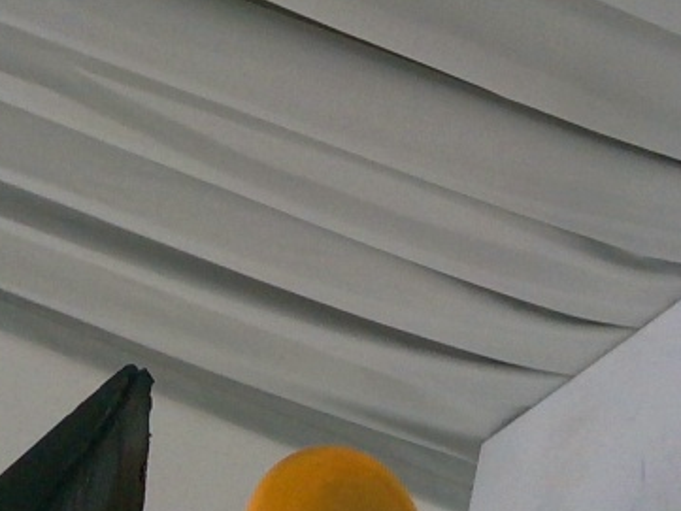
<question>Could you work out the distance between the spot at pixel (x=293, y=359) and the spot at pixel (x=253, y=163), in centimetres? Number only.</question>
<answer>32.0</answer>
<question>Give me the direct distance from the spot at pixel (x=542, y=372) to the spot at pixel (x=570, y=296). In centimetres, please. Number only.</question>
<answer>14.6</answer>
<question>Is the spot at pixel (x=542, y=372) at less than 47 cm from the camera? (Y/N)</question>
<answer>N</answer>
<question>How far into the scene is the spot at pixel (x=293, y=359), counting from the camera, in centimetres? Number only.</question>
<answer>83.5</answer>
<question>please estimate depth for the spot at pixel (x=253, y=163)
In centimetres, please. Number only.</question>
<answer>57.3</answer>
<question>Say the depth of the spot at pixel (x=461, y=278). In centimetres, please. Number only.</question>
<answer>65.5</answer>
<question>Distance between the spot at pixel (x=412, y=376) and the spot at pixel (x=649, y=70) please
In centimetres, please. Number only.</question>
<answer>47.6</answer>
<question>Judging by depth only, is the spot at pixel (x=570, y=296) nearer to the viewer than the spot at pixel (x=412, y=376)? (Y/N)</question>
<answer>Y</answer>
